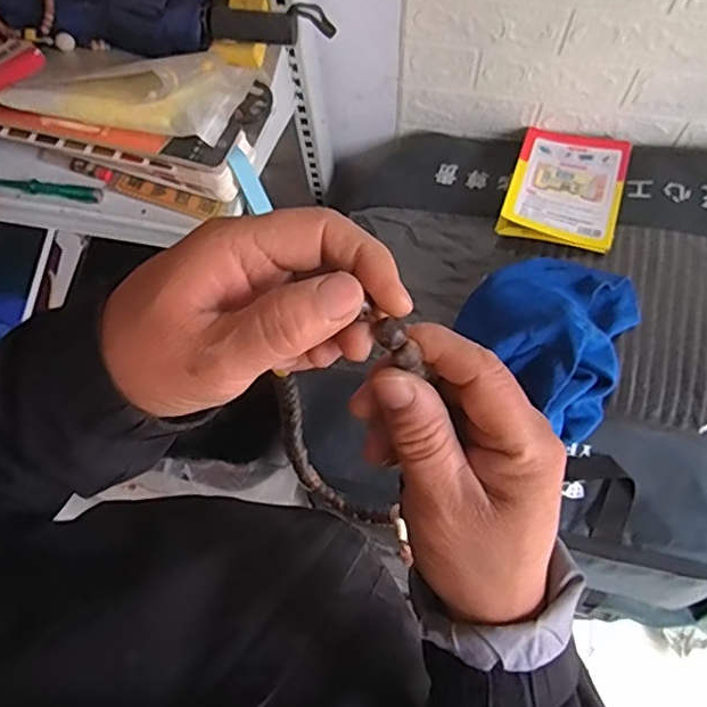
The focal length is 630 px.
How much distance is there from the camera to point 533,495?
0.844 feet

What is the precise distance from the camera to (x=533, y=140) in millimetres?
922

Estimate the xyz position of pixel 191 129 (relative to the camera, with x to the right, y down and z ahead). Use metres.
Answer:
(-0.163, -0.226, 0.632)

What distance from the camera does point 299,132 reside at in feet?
3.05

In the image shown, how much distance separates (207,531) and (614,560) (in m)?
0.52

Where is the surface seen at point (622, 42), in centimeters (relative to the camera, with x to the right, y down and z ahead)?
(32.9, -38.1, 77.1)

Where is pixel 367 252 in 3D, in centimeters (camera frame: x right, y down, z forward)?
(0.5, -4.0, 24.6)

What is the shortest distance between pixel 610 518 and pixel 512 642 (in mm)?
498

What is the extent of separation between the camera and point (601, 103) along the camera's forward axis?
0.87 m

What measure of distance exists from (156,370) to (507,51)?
2.465 feet

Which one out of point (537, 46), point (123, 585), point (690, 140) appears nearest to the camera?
point (123, 585)

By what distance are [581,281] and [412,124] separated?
38.2 centimetres

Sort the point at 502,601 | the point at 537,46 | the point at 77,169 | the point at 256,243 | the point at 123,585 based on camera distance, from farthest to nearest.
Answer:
the point at 537,46 > the point at 77,169 > the point at 123,585 > the point at 502,601 > the point at 256,243

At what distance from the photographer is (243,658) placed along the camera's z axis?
310 mm

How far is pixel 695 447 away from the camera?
73.1 cm

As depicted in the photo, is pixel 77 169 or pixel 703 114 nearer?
pixel 77 169

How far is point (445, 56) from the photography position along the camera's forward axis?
0.85 metres

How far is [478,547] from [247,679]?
13.1 centimetres

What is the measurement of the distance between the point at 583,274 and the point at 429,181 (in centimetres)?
28.0

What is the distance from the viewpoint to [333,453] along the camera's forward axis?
0.80 metres

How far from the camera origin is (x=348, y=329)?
0.822ft

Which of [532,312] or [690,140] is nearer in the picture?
[532,312]

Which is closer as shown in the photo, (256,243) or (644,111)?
(256,243)
